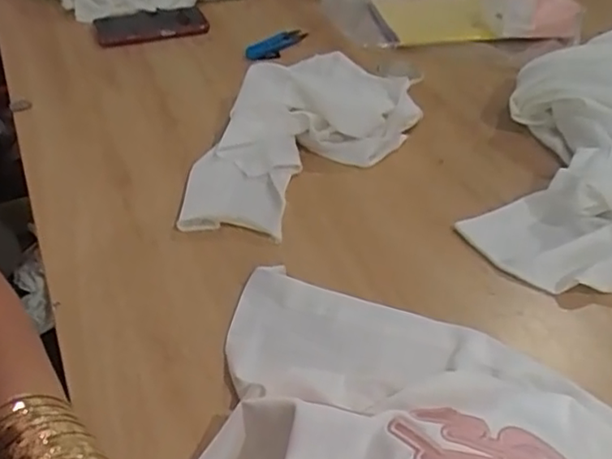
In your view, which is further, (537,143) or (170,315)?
(537,143)

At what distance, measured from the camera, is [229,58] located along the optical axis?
890 millimetres

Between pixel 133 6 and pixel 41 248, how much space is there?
1.825 feet

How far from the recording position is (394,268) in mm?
598

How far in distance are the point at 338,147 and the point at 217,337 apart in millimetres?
294

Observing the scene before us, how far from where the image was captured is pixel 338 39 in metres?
0.943

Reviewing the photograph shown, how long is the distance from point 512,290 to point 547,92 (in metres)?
0.271

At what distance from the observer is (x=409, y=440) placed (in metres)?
0.371

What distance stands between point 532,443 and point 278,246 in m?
0.301

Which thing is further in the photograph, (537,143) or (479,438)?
(537,143)

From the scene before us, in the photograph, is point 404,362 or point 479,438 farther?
point 404,362

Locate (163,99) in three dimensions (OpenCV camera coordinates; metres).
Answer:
(-0.182, -0.167, 0.797)

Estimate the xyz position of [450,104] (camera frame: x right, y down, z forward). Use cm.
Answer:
(19.5, -17.0, 84.3)

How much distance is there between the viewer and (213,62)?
88.3 centimetres

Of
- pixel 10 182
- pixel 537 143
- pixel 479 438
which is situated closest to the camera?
pixel 479 438

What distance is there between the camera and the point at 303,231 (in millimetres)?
637

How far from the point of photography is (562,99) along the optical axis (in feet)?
2.324

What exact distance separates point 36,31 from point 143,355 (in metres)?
0.686

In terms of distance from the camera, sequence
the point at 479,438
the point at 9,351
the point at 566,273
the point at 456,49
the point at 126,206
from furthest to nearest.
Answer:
1. the point at 456,49
2. the point at 126,206
3. the point at 566,273
4. the point at 479,438
5. the point at 9,351

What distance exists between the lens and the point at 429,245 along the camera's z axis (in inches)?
24.38

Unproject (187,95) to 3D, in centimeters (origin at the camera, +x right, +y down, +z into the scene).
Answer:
(-15.9, -18.1, 84.0)

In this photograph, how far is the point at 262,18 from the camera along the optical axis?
995 mm

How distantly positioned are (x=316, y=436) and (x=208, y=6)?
82.4 centimetres
